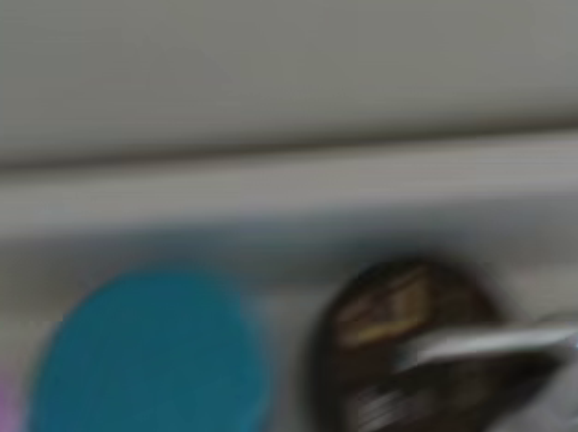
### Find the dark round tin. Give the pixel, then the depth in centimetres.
(405,368), 46.3 cm

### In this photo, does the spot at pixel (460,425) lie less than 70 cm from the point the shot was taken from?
Yes

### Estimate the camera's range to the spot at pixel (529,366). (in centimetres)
Its depth is about 46.9 cm.

